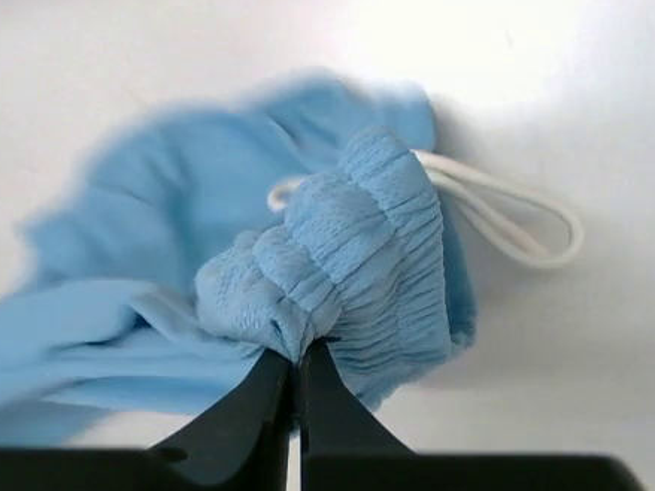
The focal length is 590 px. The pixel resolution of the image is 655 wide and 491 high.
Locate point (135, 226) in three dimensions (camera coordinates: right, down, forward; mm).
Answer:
(-144, -14, 436)

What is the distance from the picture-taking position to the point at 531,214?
363 mm

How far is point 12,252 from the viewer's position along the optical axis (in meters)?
0.515

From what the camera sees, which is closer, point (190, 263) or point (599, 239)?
point (599, 239)

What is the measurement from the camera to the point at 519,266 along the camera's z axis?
14.51 inches

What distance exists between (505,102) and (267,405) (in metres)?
0.313

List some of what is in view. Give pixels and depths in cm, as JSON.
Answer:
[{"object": "white drawstring", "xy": [503, 217], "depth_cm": 36.9}]

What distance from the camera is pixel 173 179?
1.422 ft

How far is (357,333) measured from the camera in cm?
15.3

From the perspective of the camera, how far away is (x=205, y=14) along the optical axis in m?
0.426

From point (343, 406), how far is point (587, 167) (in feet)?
1.005

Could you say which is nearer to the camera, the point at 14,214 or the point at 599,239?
the point at 599,239

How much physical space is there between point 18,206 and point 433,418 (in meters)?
0.391

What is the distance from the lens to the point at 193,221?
1.406 feet

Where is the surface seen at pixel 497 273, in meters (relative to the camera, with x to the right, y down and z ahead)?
(0.109, 0.018, 0.374)

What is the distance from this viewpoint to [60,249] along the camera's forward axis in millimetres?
458

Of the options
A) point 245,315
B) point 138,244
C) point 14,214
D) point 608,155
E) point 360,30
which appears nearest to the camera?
point 245,315
